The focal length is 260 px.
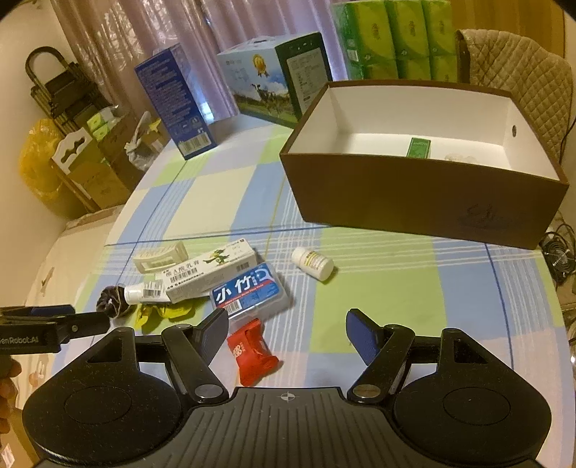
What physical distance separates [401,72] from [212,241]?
488 millimetres

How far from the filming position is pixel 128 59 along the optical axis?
47.02 inches

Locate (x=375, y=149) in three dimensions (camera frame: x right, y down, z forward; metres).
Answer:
(0.159, -0.180, 0.445)

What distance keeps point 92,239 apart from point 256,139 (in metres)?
1.080

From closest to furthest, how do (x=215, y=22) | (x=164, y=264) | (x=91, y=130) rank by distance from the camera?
(x=164, y=264), (x=215, y=22), (x=91, y=130)

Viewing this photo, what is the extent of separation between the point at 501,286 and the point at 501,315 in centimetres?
3.9

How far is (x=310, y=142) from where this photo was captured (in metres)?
0.374

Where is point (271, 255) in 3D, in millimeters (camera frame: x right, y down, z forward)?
(-22, 9, 368)

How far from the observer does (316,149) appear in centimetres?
39.7

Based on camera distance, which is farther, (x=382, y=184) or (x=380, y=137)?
(x=380, y=137)

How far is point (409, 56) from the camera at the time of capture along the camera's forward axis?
391 mm

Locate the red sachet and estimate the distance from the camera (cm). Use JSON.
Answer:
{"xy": [252, 355], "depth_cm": 25.9}

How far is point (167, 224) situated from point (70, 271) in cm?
102.6

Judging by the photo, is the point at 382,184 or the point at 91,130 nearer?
the point at 382,184

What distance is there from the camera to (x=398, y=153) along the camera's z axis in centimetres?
42.3

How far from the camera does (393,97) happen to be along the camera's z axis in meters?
0.394

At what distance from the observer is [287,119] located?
556mm

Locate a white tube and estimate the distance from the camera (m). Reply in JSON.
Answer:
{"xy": [146, 292], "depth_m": 0.329}

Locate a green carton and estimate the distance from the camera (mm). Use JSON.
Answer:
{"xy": [418, 148], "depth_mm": 333}

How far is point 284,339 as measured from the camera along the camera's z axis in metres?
0.287

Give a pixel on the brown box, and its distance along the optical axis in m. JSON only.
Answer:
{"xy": [414, 202], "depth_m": 0.278}
